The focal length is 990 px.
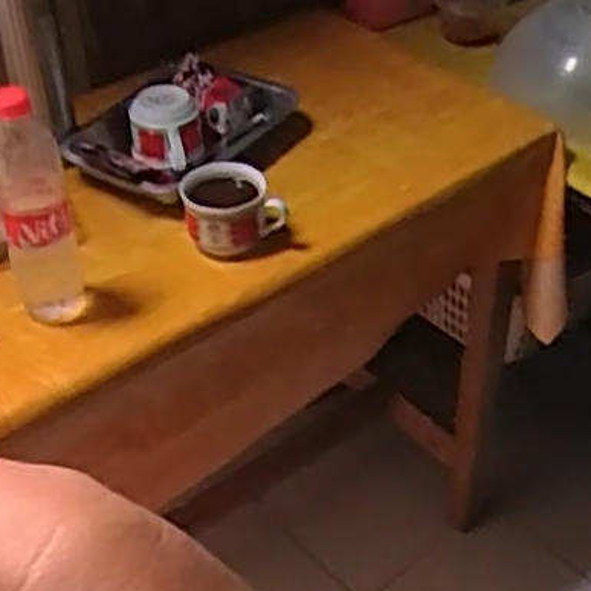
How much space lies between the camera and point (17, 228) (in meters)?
0.883

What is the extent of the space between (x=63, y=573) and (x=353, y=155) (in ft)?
3.172

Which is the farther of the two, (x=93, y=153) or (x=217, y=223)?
(x=93, y=153)

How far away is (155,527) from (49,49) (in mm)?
1008

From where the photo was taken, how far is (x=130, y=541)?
0.906 feet

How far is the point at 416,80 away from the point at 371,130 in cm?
19.1

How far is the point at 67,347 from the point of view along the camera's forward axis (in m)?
0.945

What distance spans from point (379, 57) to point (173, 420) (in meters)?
0.711

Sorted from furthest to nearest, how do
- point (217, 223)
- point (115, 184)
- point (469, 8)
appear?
1. point (469, 8)
2. point (115, 184)
3. point (217, 223)

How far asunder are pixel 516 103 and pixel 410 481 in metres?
0.748

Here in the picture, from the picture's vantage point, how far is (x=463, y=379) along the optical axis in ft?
4.852

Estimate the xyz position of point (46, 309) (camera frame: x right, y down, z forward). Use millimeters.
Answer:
(-243, 14, 960)

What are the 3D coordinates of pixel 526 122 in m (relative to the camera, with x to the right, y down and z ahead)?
(0.282, -0.211, 1.240)

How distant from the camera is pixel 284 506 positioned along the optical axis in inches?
67.32

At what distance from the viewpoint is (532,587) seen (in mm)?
1664

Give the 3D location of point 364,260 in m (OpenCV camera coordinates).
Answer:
(0.071, -0.036, 1.041)

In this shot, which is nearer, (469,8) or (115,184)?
(115,184)

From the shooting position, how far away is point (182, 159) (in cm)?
114.3

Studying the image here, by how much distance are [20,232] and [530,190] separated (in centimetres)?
60.8

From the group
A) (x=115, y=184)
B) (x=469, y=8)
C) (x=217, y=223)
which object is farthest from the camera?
(x=469, y=8)

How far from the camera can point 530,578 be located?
1671mm

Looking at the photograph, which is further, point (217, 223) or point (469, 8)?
point (469, 8)

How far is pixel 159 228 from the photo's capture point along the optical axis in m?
1.083
